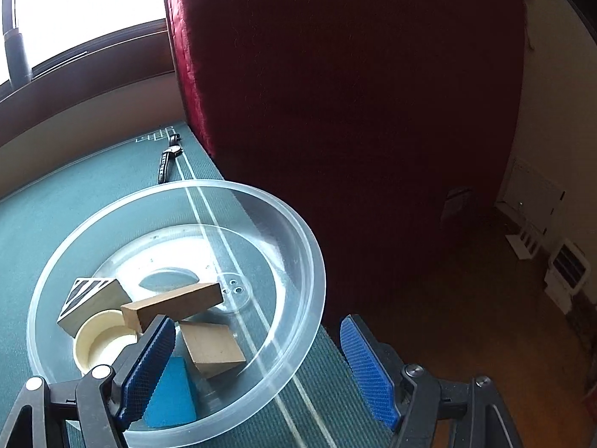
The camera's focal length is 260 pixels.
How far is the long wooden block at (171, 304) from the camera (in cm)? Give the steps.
Real size ≈ 1.8 cm
Edges: (168, 291), (177, 321)
Apparent size = √((177 − 168)² + (321 − 291)²) = 31 px
Distance from the camera = focal length × real size / apparent size = 260 × 1.8 / 31 = 15.1 cm
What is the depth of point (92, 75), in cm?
41.3
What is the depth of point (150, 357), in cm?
8.7
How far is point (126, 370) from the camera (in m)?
0.073
